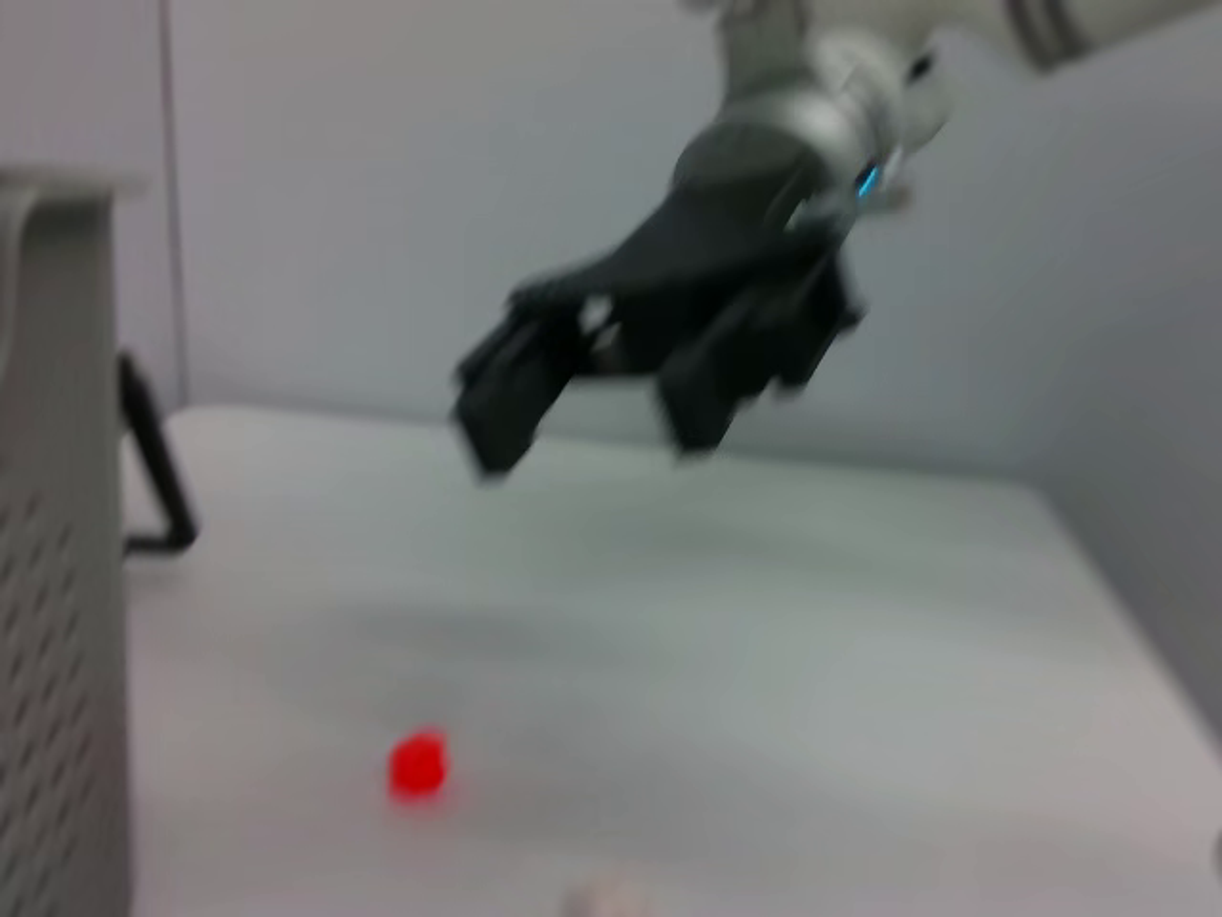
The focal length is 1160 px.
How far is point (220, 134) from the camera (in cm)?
82.7
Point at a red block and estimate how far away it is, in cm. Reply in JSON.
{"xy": [417, 765], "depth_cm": 37.1}
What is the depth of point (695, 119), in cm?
77.3
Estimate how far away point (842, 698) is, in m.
0.459
